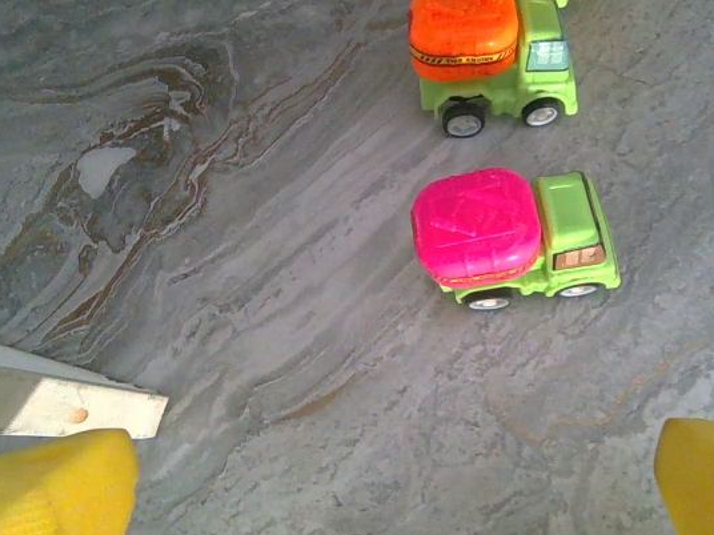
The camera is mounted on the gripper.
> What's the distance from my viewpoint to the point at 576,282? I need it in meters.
0.127 m
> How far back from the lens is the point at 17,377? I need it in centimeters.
10.1 cm
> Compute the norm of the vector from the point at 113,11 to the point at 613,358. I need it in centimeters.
22.1 cm
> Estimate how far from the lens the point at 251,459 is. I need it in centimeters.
14.3 cm
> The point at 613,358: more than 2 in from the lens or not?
Yes
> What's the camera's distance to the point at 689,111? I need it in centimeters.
15.1 cm
